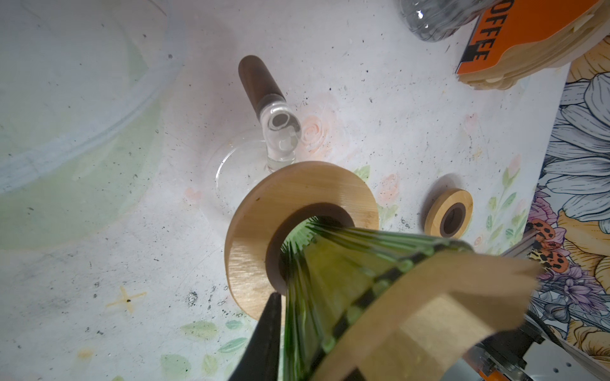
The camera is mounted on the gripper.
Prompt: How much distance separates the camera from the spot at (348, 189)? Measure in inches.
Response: Approximately 5.0 inches.

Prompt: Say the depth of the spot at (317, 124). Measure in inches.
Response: Approximately 9.5 inches.

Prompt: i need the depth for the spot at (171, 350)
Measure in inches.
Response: Approximately 9.8 inches.

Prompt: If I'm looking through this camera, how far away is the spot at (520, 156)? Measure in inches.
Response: Approximately 17.1 inches.

